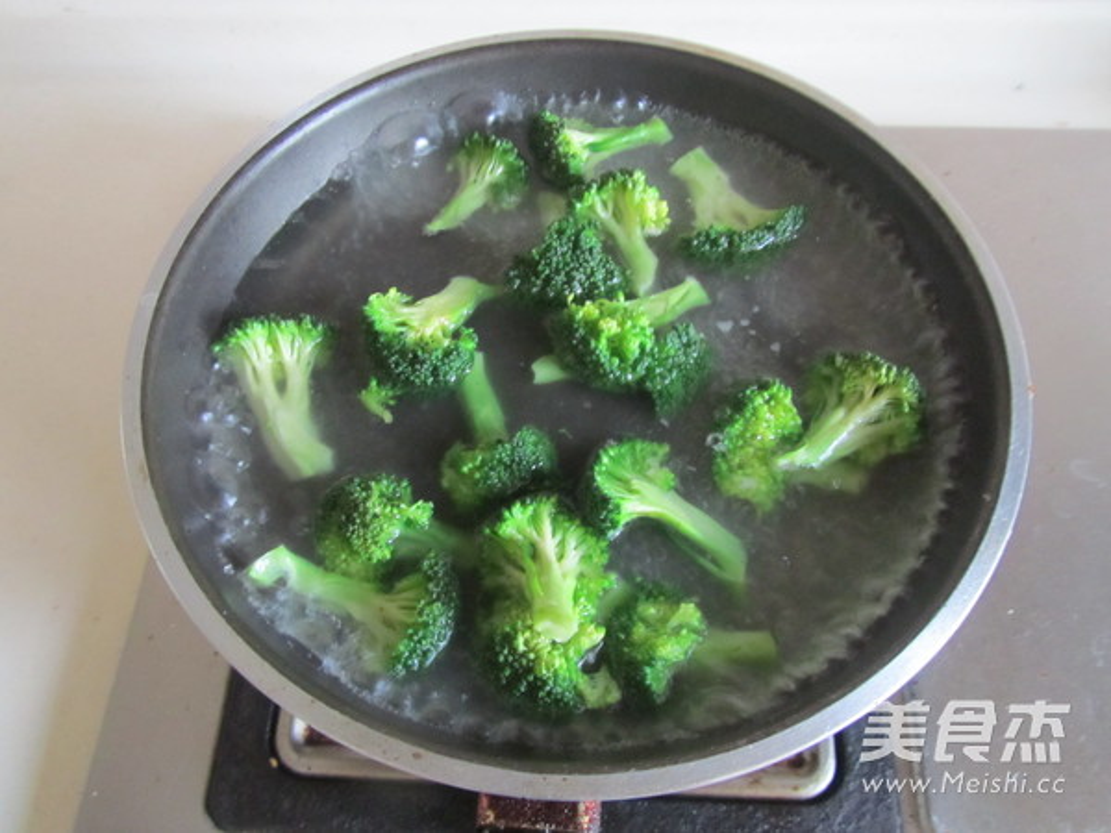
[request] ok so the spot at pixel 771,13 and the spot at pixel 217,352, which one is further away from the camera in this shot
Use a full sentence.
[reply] Of the spot at pixel 771,13 and the spot at pixel 217,352, the one with the larger depth is the spot at pixel 771,13.
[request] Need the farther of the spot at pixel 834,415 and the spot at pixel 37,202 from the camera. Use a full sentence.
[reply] Out of the spot at pixel 834,415 and the spot at pixel 37,202, the one further from the camera is the spot at pixel 37,202.
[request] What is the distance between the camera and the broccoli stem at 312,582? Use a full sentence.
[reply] The broccoli stem at 312,582 has a depth from the camera of 46.5 cm.
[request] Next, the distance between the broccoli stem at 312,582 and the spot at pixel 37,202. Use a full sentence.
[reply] The broccoli stem at 312,582 and the spot at pixel 37,202 sit about 22.8 cm from each other.
